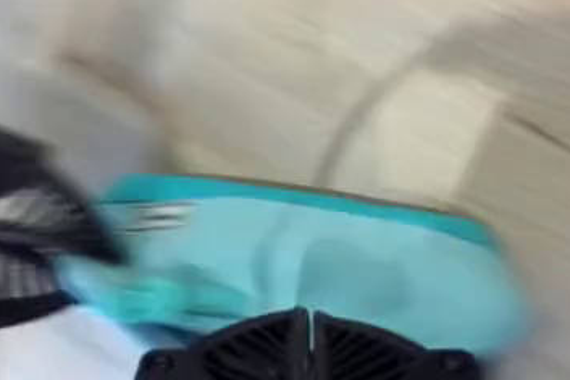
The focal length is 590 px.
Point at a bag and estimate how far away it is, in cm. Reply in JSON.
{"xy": [326, 269], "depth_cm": 26.2}
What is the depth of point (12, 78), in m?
0.35
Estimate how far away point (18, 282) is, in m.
0.25
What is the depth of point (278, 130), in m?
0.31
